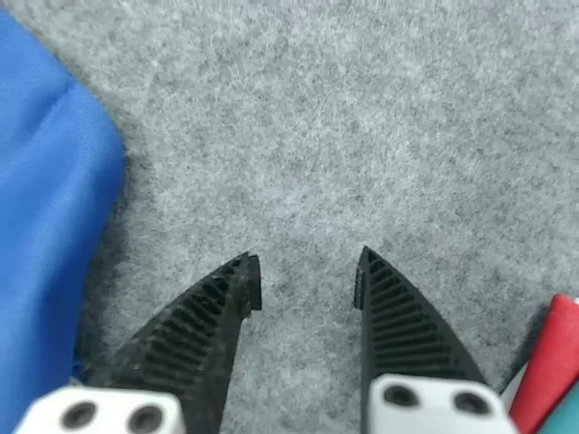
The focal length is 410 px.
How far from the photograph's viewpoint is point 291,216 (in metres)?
0.150

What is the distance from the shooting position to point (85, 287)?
14.1 cm

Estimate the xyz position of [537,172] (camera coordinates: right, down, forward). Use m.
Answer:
(0.101, -0.015, 0.164)

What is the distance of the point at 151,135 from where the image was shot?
0.139 metres

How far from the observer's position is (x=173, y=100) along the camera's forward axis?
0.458ft

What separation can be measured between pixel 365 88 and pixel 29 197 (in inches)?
4.51

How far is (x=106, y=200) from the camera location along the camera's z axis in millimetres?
126

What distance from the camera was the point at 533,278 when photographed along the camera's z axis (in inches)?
6.62

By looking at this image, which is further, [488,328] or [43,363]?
[488,328]

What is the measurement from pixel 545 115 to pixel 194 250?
14.5cm

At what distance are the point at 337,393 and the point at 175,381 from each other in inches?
3.68

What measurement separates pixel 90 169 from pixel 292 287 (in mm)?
79

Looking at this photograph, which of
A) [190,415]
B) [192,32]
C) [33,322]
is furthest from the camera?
[192,32]

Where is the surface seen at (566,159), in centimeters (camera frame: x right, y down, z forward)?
(11.3, -2.1, 16.5)

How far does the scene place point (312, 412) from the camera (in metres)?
0.158

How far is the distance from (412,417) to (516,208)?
122 millimetres

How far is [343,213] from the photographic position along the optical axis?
0.153 meters

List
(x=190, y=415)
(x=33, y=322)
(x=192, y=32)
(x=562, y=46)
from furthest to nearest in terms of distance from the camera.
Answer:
(x=562, y=46) > (x=192, y=32) > (x=33, y=322) > (x=190, y=415)

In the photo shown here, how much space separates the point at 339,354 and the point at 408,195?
0.217ft

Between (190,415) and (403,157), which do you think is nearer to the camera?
(190,415)

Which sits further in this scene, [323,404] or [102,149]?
[323,404]

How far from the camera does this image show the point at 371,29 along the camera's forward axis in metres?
0.148

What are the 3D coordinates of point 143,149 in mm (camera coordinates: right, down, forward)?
(-48, -21, 139)
